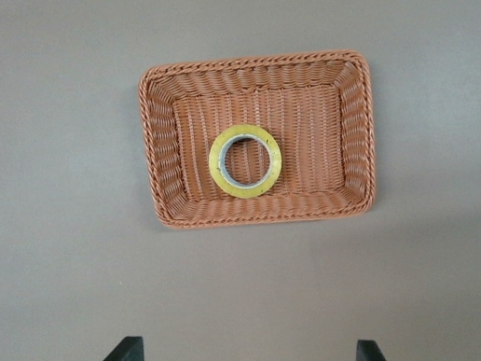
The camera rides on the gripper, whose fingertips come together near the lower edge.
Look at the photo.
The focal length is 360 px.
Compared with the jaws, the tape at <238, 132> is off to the left.
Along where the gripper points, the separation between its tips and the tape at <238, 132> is 40.1cm.
